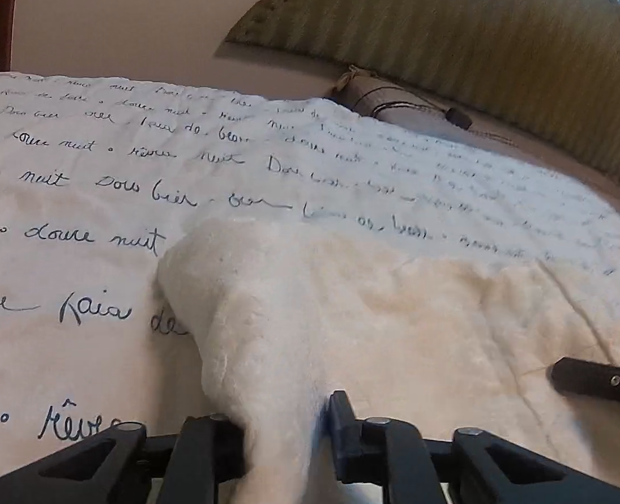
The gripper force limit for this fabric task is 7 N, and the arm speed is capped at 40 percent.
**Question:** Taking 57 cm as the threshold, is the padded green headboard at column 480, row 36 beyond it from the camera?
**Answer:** Yes

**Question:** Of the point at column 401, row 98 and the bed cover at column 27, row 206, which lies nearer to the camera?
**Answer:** bed cover

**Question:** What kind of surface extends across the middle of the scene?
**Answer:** It is a pale fabric surface printed with lines of cursive script.

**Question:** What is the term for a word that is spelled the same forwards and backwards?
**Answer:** Such a word is called a palindrome.

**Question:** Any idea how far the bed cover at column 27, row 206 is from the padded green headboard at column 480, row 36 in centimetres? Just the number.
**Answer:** 147.1

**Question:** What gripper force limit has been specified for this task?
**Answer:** The specified gripper force limit is 7 N.

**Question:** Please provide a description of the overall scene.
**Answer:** A dark gripper is positioned at a raised fold of soft, cream-coloured fabric. Behind the fold lies pale fabric covered in lines of dark cursive writing. A greenish, striped panel with a curved edge stands in the background against a plain wall.

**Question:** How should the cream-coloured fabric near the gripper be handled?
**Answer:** It should be gripped gently by the fold and moved slowly, so that the soft material is neither pulled nor snagged.

